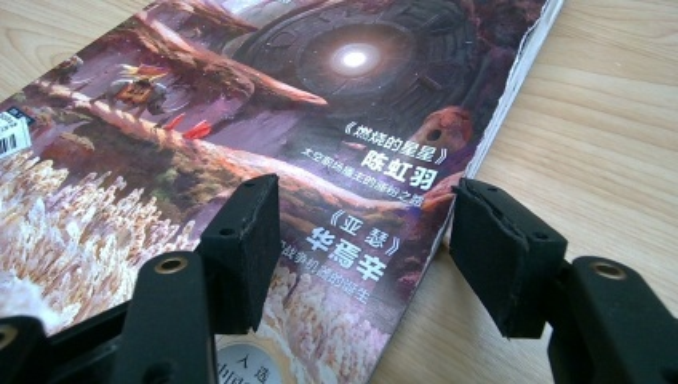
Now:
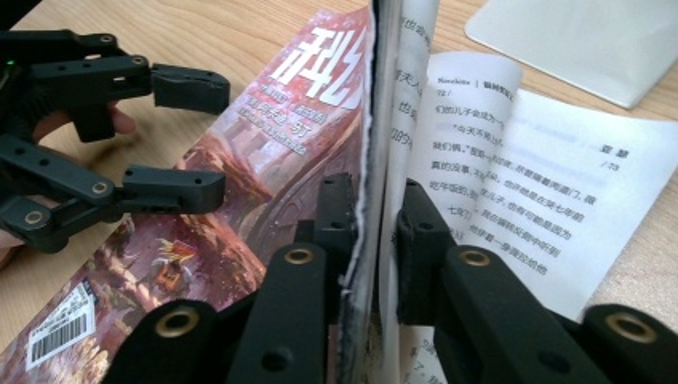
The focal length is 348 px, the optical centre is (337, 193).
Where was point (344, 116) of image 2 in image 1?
out of view
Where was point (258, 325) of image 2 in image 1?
on the gripper
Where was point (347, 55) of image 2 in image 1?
out of view
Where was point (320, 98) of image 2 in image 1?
out of view
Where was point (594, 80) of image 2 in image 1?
out of view
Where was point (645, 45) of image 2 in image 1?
out of view
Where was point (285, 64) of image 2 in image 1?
out of view
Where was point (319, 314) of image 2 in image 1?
on the gripper
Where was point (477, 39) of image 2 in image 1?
out of view
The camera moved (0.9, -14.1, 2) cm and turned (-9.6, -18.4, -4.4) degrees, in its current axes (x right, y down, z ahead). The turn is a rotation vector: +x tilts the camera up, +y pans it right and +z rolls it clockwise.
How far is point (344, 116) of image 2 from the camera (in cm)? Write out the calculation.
Same point in image 1: out of view, so can't triangulate
Estimated depth ≈ 16.7 cm
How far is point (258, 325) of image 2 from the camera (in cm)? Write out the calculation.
Same point in image 1: it moves with the camera, so can't triangulate
Estimated depth ≈ 5.4 cm
